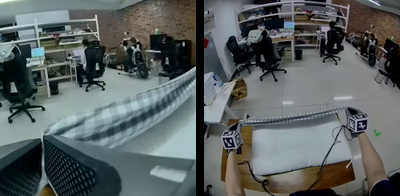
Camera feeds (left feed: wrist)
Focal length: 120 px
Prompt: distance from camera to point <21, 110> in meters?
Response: 1.7 meters

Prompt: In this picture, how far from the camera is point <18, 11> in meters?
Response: 2.4 meters

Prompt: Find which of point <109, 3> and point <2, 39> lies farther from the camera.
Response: Point <109, 3>

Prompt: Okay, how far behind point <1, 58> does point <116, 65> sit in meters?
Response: 4.0 meters

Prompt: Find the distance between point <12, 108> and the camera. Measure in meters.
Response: 1.8 meters

